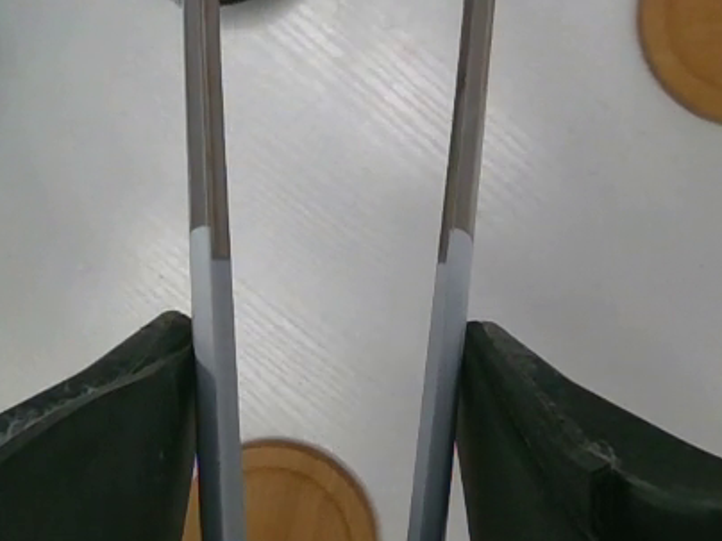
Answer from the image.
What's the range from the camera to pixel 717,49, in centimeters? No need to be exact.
30 centimeters, roughly.
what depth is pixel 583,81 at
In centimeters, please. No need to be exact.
31 centimeters, roughly.
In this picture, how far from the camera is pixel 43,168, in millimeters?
Depth: 339 millimeters.
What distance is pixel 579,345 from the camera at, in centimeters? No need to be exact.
33 centimeters from the camera.
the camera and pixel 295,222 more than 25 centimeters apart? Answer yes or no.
Yes.
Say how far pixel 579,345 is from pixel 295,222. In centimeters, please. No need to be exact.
About 13 centimeters apart.
